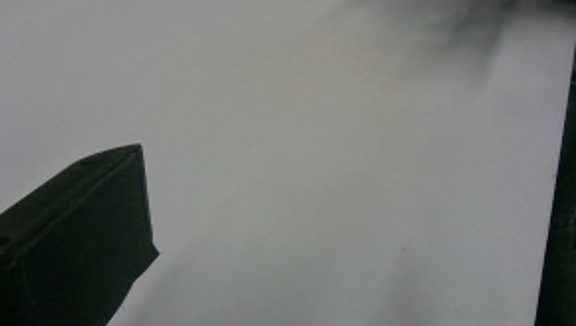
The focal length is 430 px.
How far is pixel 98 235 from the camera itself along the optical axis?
0.076 m

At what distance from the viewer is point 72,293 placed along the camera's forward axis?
0.071 m

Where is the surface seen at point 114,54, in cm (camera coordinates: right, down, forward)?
(-12.6, -7.9, 31.9)

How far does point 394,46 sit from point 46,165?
0.246m

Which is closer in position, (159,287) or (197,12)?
(159,287)

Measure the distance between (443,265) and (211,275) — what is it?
0.107m

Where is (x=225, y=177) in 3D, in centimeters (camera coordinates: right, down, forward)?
(-3.3, 0.8, 23.8)

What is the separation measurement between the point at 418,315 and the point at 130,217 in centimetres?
14.3

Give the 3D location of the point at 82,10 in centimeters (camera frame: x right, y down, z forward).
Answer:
(-16.9, -12.6, 36.2)

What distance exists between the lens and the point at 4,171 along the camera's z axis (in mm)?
243

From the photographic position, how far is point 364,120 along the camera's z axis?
0.881 feet

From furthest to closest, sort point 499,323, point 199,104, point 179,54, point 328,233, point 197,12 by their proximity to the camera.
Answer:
point 197,12, point 179,54, point 199,104, point 328,233, point 499,323

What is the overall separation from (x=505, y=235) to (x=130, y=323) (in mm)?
178

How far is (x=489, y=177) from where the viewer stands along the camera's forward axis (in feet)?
0.771

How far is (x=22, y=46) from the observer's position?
0.326 metres

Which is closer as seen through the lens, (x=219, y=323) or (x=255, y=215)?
(x=219, y=323)

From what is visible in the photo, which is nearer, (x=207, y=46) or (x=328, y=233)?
(x=328, y=233)

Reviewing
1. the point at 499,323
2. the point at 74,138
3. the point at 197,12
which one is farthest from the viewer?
the point at 197,12

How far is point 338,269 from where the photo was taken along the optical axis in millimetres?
200

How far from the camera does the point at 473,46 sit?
0.324 m

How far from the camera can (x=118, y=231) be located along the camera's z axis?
81 millimetres

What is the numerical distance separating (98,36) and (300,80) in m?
0.163

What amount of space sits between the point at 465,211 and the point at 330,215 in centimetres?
7.1
